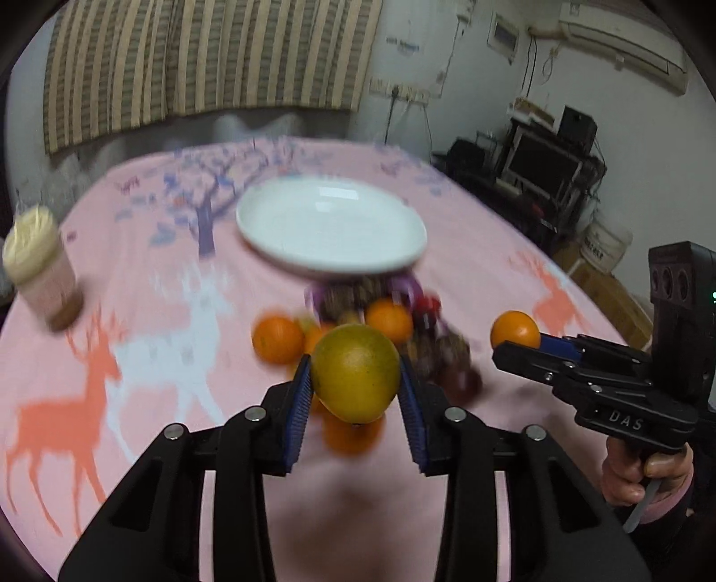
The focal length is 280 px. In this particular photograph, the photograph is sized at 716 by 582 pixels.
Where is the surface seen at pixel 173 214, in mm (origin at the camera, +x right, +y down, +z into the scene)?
(-285, -126, 353)

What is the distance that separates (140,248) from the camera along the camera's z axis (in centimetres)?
28.3

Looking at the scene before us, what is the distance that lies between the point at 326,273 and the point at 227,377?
0.463 feet

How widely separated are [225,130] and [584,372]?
4.148 ft

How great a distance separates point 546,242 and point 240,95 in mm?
1408

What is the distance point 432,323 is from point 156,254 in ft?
1.100

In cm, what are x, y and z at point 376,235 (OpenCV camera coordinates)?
(3.2, -8.4, 38.5)

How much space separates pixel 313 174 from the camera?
53.3 cm

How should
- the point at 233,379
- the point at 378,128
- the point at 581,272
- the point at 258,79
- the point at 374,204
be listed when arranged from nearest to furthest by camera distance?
the point at 233,379 → the point at 374,204 → the point at 258,79 → the point at 581,272 → the point at 378,128

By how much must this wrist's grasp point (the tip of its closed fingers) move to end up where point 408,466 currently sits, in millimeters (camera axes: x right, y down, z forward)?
(39, 87, 36)

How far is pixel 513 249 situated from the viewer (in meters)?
0.432

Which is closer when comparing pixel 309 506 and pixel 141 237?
pixel 309 506

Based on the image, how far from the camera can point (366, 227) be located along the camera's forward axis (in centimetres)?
39.7

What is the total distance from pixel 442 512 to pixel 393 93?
146.0 centimetres

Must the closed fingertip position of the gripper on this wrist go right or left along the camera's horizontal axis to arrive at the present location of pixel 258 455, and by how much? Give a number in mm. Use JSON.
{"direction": "left", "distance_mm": 25}

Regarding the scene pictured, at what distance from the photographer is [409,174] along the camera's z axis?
0.631 metres

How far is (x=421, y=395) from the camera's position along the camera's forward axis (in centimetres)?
8.7

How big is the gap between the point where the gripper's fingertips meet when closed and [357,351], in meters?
0.027

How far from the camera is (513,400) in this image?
8.51 inches

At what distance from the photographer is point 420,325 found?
24.8 centimetres

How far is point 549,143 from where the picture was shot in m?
1.050

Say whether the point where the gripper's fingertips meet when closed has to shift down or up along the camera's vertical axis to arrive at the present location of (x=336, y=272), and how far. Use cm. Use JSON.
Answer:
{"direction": "up", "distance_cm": 5.7}

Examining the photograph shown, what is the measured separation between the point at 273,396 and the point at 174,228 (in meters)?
0.356

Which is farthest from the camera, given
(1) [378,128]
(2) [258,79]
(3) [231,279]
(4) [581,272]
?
(1) [378,128]

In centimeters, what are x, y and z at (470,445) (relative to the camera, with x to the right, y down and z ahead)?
(3.0, 3.9, 5.9)

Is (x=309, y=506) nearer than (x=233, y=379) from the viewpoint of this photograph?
Yes

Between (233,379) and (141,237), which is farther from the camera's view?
(141,237)
